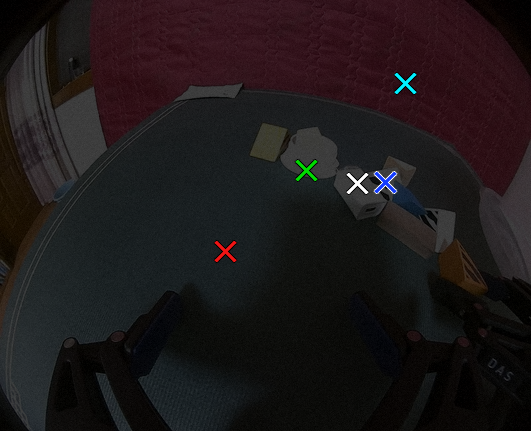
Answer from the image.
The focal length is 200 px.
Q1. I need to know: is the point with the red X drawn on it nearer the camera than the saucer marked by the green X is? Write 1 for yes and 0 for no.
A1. 1

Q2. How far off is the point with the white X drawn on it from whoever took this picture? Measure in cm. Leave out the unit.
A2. 16.0

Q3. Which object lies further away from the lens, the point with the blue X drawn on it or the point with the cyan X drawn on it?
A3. point with the cyan X drawn on it

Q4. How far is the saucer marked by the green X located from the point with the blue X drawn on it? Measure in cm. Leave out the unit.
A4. 7.9

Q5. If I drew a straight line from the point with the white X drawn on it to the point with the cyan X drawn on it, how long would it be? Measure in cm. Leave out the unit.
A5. 47.3

